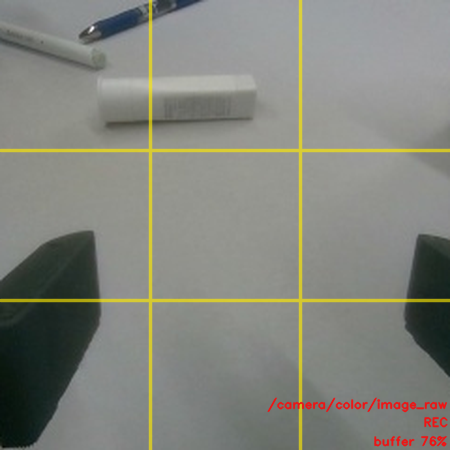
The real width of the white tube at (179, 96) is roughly 0.024 meters.
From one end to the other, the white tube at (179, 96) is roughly 0.090 meters.
